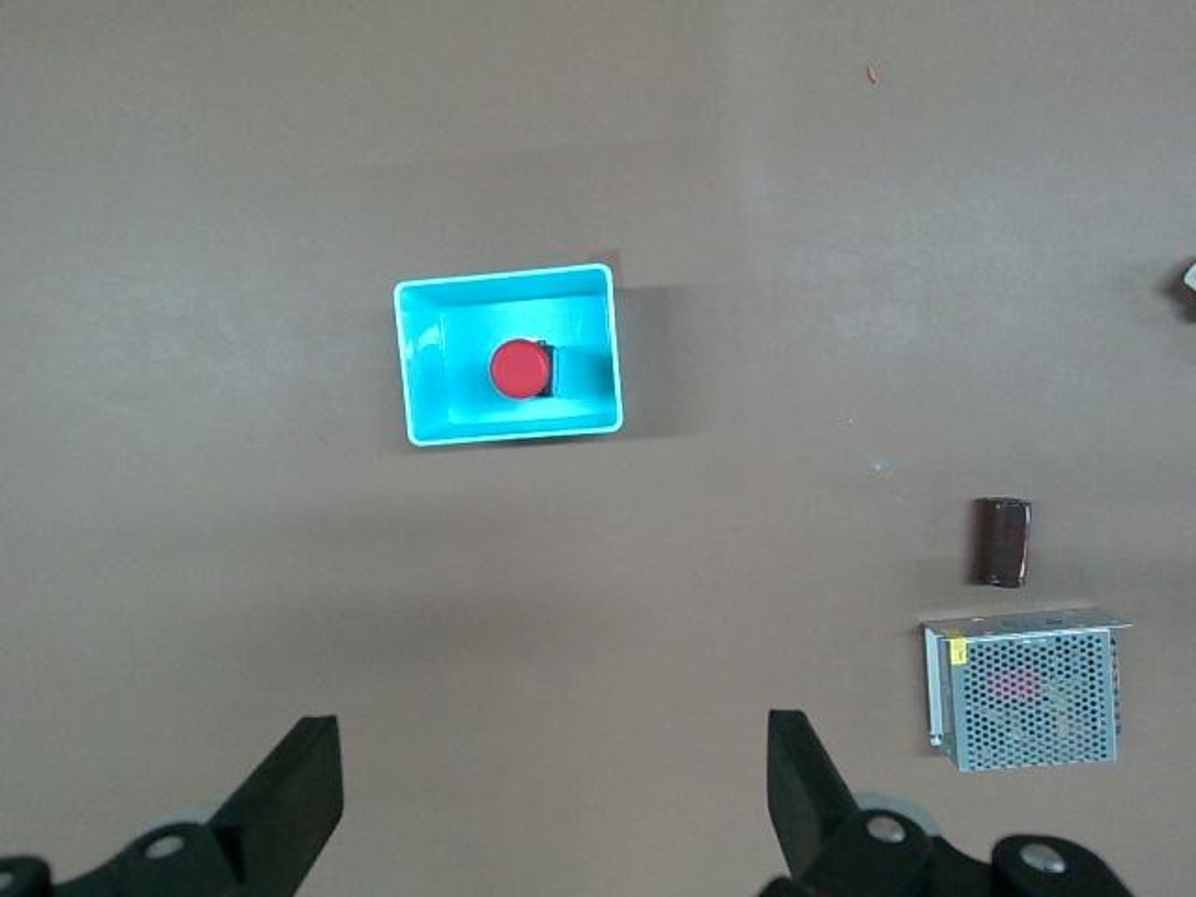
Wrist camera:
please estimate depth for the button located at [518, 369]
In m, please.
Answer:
Around 0.464 m
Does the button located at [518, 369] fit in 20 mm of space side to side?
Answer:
No
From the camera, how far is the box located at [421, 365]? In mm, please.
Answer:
Around 505 mm
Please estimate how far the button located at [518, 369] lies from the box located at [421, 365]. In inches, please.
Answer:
Around 3.3 in
